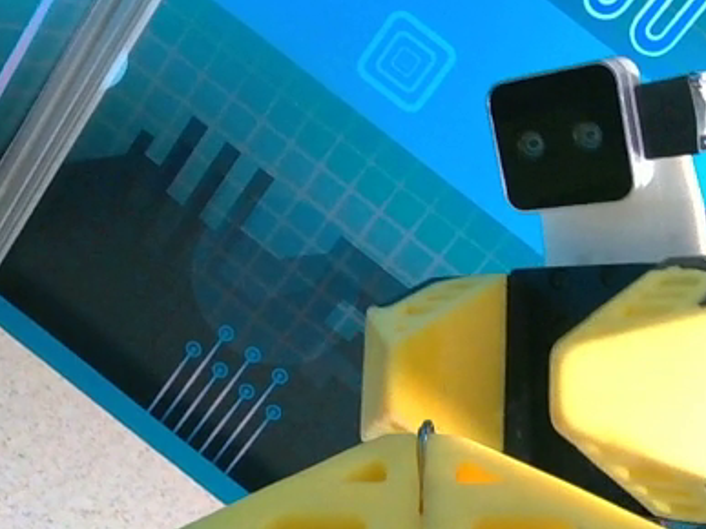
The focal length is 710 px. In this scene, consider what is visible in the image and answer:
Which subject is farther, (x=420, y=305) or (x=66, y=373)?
(x=66, y=373)

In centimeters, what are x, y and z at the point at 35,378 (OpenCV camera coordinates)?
(-31.9, 11.4, 75.4)

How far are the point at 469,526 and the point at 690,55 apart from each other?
0.636 m

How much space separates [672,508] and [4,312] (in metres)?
0.803

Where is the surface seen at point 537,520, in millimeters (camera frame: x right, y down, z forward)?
(18, 26, 71)

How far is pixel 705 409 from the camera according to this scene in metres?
0.125

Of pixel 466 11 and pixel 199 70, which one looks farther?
pixel 199 70

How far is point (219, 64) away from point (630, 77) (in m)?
0.571

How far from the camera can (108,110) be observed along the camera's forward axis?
29.39 inches

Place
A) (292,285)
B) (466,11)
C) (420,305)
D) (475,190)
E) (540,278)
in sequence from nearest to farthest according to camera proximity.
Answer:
(420,305) → (540,278) → (466,11) → (475,190) → (292,285)

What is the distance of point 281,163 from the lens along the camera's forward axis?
28.18 inches

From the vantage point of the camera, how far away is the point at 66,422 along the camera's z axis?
0.733 metres

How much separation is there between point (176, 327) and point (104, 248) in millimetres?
114

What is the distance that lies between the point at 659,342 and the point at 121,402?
76.6cm

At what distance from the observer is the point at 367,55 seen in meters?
0.667

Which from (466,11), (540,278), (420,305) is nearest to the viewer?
(420,305)

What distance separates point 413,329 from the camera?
0.530 ft

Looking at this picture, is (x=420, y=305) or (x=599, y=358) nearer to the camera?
(x=599, y=358)

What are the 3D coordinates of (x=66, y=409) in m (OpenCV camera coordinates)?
(-0.285, 0.144, 0.745)

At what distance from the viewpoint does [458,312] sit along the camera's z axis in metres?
0.176

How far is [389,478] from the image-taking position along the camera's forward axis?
80 mm

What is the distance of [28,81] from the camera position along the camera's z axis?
0.693 metres
